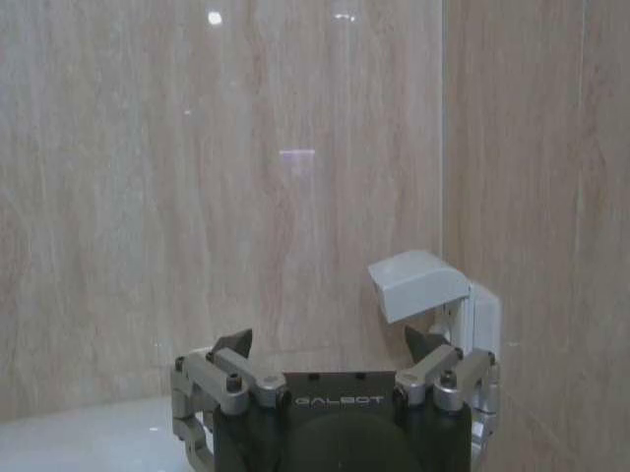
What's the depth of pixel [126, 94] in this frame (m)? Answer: 0.419
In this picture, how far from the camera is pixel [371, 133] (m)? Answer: 0.456
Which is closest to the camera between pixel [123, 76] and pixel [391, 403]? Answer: pixel [391, 403]
